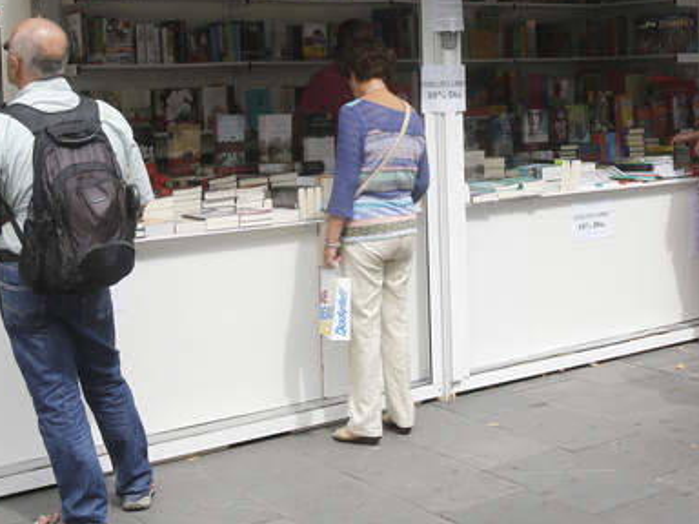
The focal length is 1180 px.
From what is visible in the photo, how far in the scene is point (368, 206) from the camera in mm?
4913

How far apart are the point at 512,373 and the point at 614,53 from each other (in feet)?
11.0

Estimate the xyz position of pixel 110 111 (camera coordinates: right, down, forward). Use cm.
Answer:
(-84, -53, 422)

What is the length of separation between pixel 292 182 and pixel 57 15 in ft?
7.40

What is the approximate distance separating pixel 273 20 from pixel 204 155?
981 millimetres

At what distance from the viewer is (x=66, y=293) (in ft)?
13.0

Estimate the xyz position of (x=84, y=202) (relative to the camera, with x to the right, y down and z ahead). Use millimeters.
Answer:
(-842, -194, 3865)

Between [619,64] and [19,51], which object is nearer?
[19,51]

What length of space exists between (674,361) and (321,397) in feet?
6.86

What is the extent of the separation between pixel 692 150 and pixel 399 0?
2.04 meters

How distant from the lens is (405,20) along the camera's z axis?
7.24 meters

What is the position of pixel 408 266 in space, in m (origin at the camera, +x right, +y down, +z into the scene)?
(0.26, 0.02, 5.08)

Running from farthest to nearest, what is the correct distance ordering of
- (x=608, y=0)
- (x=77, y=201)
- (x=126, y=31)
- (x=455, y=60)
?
(x=608, y=0) > (x=126, y=31) > (x=455, y=60) > (x=77, y=201)

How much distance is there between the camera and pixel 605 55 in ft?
27.6

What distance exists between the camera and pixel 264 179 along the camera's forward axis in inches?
224

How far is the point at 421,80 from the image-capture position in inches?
217

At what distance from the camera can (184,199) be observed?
524 centimetres

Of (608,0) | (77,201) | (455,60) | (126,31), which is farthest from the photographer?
(608,0)

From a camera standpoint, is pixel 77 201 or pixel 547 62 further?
pixel 547 62

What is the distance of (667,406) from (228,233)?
2.19 meters

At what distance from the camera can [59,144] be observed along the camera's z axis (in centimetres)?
391

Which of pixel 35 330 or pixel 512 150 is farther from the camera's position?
pixel 512 150

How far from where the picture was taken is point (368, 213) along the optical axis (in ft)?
16.1
